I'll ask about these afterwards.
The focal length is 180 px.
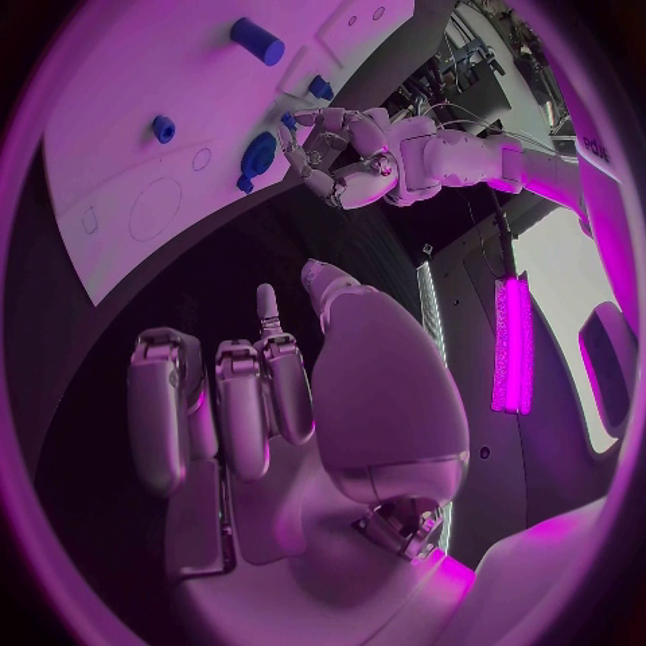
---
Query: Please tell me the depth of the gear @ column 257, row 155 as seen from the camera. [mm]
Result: Approx. 195 mm
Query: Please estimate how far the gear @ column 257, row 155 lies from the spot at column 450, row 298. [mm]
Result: Approx. 2711 mm
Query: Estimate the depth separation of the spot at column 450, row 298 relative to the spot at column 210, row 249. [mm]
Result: Approx. 1824 mm
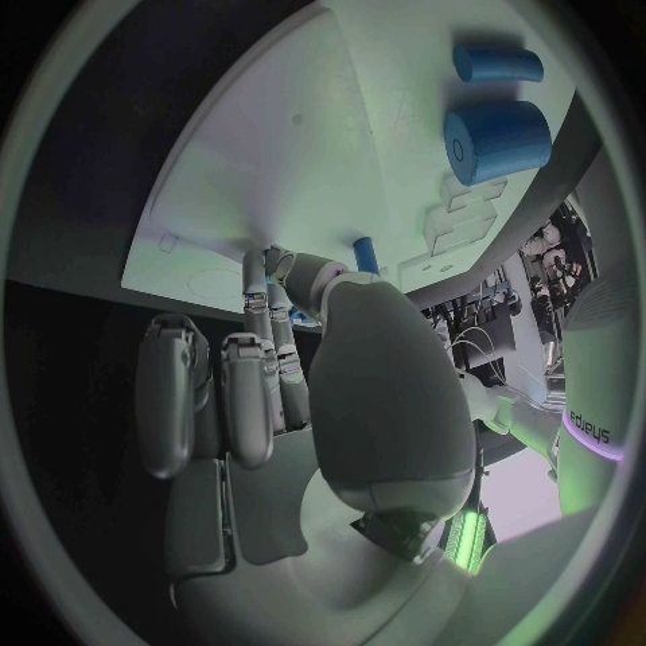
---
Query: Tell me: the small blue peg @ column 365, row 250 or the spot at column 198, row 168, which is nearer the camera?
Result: The spot at column 198, row 168
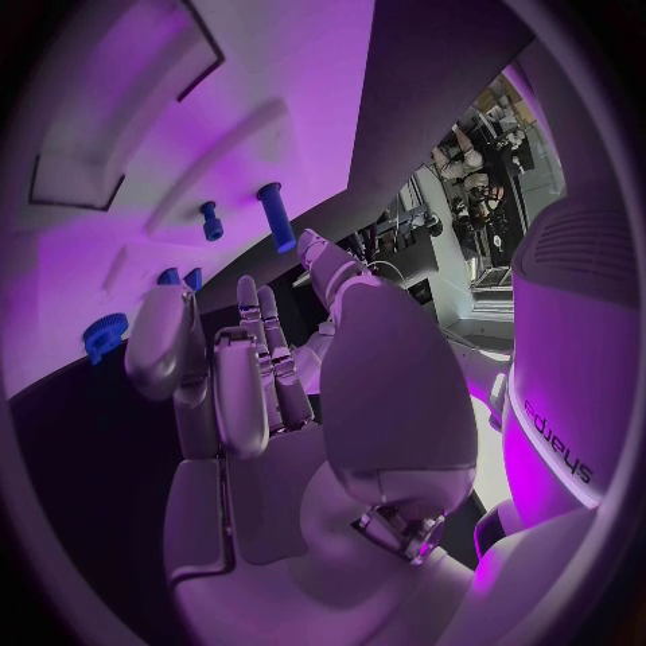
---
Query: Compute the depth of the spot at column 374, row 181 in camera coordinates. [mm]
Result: Approx. 246 mm
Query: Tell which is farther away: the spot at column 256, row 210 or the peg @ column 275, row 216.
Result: The spot at column 256, row 210
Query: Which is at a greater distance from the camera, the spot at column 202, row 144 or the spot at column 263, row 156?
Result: The spot at column 263, row 156
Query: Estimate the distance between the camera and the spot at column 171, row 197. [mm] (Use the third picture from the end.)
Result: Approx. 132 mm
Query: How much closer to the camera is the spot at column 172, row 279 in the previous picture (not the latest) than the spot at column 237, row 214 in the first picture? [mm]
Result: 201 mm
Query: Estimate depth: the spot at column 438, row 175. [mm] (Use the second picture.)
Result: Approx. 93 mm
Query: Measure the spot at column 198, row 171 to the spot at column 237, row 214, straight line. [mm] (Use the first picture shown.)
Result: Approx. 215 mm
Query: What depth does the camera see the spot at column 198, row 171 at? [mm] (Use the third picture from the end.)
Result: Approx. 141 mm
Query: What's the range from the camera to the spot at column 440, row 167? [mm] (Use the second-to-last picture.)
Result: Approx. 87 mm
